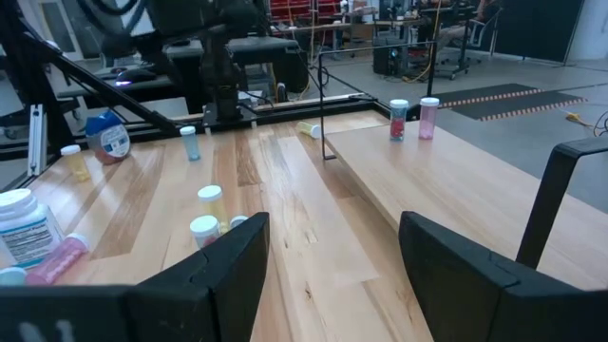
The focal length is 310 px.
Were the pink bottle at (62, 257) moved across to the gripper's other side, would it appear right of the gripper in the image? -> yes
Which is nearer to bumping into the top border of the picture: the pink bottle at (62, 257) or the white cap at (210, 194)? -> the white cap
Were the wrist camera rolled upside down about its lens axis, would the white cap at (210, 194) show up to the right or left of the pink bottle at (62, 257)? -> left
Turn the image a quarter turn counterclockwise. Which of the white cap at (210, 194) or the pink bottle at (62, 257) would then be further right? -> the pink bottle
